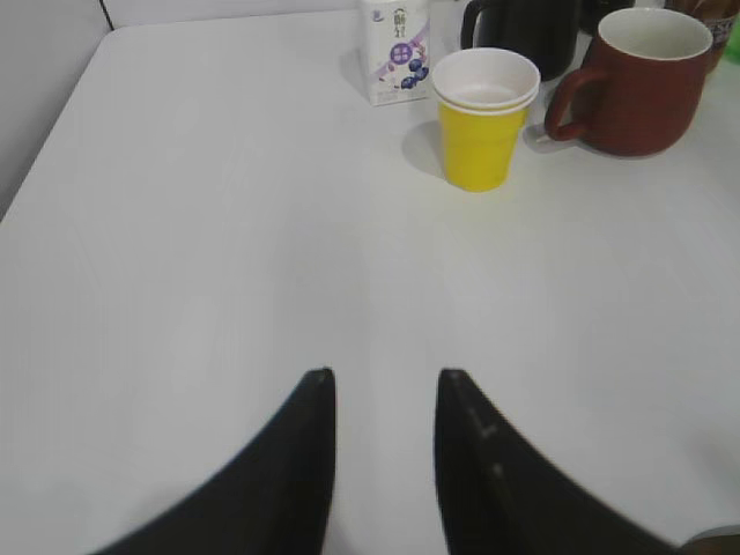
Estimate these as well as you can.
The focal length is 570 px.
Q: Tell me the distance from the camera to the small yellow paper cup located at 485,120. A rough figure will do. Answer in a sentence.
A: The camera sees the small yellow paper cup located at 485,120 at a depth of 15 inches.
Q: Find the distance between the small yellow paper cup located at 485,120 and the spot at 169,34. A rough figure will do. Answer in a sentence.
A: The distance of the small yellow paper cup located at 485,120 from the spot at 169,34 is about 17 inches.
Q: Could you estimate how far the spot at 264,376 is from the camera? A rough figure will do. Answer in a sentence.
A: Looking through the camera, the spot at 264,376 is about 13 inches away.
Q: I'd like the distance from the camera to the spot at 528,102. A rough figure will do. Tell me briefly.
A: The camera depth at the spot at 528,102 is 15 inches.
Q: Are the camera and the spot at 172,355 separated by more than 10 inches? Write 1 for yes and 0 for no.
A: 1
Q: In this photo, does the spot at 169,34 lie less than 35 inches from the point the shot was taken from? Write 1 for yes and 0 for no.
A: 1
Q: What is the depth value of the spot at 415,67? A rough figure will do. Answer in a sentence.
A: The distance between the lens and the spot at 415,67 is 19 inches.
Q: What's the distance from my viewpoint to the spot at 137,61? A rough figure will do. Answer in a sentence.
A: From the lens, the spot at 137,61 is about 23 inches away.
